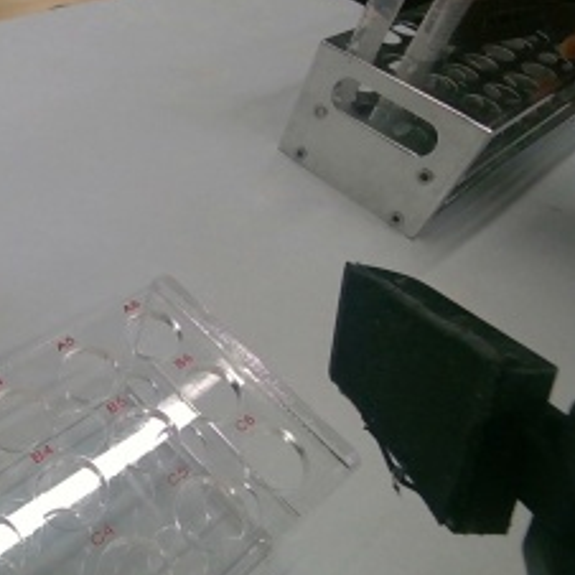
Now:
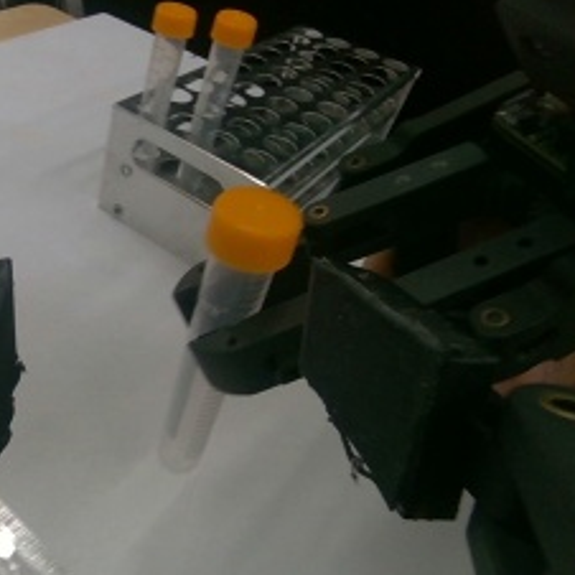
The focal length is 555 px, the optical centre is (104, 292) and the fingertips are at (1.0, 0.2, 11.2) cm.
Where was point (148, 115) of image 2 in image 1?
[358, 53]
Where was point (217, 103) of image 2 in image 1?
[436, 45]
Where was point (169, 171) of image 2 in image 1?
[366, 115]
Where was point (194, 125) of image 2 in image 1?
[407, 67]
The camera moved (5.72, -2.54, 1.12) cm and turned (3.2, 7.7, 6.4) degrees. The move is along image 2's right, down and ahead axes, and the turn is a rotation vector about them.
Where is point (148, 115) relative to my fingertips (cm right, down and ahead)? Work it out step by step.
Match in image 1: (358, 53)
Lens distortion: small
Corrected for the turn = (358, 53) rotated by (-3.2, -7.7, -6.4) degrees = (244, 78)
Disparity in x = 244 − 148 = 96 px
Pixels from centre = 244 − 104 = 140 px
Depth = (focal length × move right − pixels from centre × move ahead) / disparity = (555 × 5.72 − 140 × 1.12) / 96 = (3174.6 − 156.8) / 96 = 3017.8 / 96 = 31.4 cm
Right of the camera = (x − centre x) × depth / focal length = (148 − 104) × 31.4 / 555 = 2.5 cm
Down from the camera = (y − centre y) × depth / focal length = (115 − 292) × 31.4 / 555 = -10.0 cm
Offset = (right, down, depth) − fingertips = (2.5, -10.0, 31.4) − (1.0, 0.2, 11.2) = (1.5, -10.2, 20.2) cm
Would the fingertips close on that exact spot? no
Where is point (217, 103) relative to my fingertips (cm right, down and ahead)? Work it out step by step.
Match in image 1: (436, 45)
Lens distortion: small
Corrected for the turn = (436, 45) rotated by (-3.2, -7.7, -6.4) degrees = (311, 67)
Disparity in x = 311 − 217 = 94 px
Pixels from centre = 311 − 104 = 207 px
Depth = (focal length × move right − pixels from centre × move ahead) / disparity = (555 × 5.72 − 207 × 1.12) / 94 = (3174.6 − 231.84) / 94 = 2942.76 / 94 = 31.3 cm
Right of the camera = (x − centre x) × depth / focal length = (217 − 104) × 31.3 / 555 = 6.4 cm
Down from the camera = (y − centre y) × depth / focal length = (103 − 292) × 31.3 / 555 = -10.7 cm
Offset = (right, down, depth) − fingertips = (6.4, -10.7, 31.3) − (1.0, 0.2, 11.2) = (5.4, -10.9, 20.1) cm
Would the fingertips close on that exact spot? no
